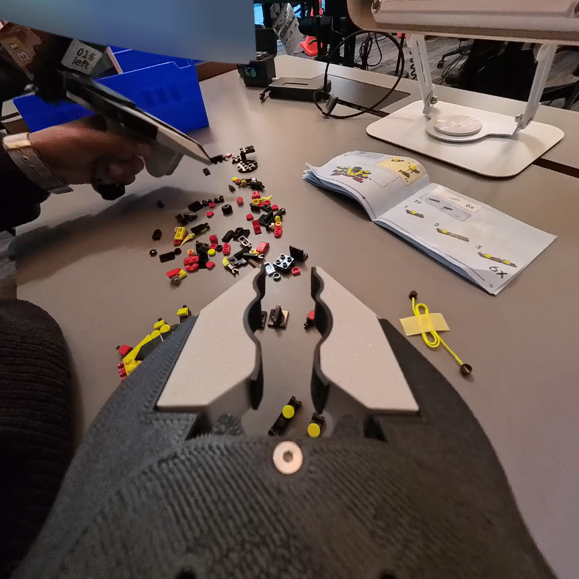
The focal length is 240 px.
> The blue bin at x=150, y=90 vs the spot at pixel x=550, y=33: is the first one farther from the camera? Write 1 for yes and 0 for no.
1
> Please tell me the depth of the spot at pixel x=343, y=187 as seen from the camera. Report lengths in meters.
0.285 meters
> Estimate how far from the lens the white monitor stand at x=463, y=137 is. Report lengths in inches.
13.4 inches
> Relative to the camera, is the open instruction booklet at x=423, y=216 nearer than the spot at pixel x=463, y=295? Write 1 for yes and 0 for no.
0
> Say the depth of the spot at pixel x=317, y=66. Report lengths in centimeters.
64.5 centimeters
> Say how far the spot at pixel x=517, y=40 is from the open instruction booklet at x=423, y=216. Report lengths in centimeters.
16.4 centimeters
